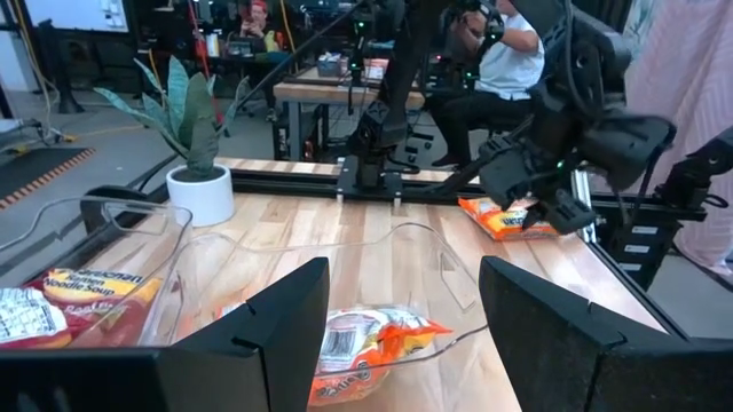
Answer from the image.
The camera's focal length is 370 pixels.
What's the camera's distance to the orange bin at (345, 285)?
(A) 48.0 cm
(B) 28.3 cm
A
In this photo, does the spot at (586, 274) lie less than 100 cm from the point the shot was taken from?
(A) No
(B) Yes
B
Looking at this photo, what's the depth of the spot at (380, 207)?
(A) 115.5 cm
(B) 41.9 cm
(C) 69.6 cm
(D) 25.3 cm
C
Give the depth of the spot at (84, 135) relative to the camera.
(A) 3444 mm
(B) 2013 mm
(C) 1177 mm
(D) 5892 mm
A
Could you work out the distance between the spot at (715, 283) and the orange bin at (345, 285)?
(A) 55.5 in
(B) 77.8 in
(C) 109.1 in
C
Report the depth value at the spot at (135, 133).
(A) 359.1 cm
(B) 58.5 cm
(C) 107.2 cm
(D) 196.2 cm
A
